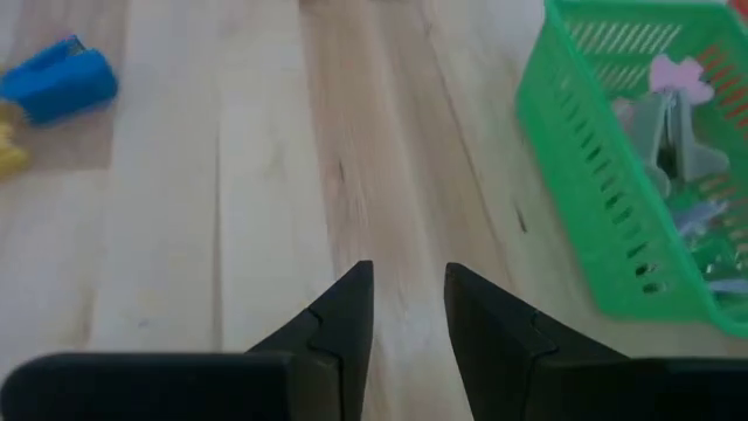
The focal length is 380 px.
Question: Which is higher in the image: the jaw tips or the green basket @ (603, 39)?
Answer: the green basket @ (603, 39)

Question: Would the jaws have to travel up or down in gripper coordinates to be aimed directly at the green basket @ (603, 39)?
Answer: up

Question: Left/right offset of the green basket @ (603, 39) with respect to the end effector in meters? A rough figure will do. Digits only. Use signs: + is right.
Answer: 0.11

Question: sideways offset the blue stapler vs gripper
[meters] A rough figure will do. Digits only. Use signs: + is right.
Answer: -0.14

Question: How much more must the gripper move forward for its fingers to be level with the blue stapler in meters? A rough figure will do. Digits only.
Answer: 0.07

